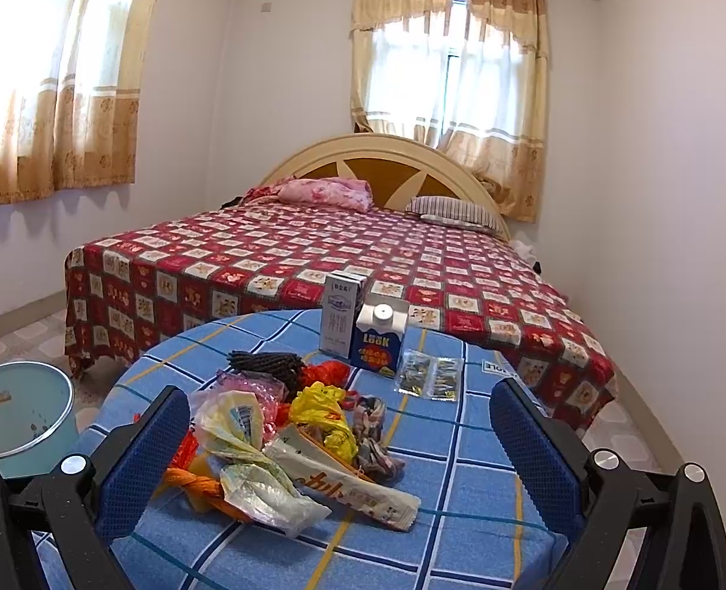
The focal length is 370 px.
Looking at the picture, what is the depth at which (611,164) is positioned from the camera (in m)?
2.079

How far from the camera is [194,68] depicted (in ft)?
7.656

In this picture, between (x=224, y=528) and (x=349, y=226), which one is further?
(x=349, y=226)

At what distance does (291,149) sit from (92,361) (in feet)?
7.289

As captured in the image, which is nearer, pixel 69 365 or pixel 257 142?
pixel 69 365

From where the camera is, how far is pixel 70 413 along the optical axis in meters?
0.339

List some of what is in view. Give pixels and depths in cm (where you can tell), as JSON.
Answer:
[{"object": "blue carton", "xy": [378, 341], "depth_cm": 56.1}, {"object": "pale blue bin", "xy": [8, 416]}, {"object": "table", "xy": [461, 488], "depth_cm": 34.8}, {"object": "long white wrapper", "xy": [359, 488], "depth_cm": 29.8}, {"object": "tall white carton", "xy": [341, 320], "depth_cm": 58.5}]

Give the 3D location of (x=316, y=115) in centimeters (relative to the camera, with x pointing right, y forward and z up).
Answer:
(-35.1, 268.9, 142.7)

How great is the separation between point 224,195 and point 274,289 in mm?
2475

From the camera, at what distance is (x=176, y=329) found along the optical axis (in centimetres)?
98.1

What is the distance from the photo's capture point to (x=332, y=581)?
0.226m

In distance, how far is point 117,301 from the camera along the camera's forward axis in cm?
101.4

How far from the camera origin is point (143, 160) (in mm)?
2151

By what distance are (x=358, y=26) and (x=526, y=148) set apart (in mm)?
1610

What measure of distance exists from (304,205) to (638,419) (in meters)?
2.354

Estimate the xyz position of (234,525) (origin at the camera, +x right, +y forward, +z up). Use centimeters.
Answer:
(-10.6, 26.1, -20.0)

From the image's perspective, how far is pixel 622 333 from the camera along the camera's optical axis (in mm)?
1792

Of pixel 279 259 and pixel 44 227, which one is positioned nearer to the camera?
pixel 279 259
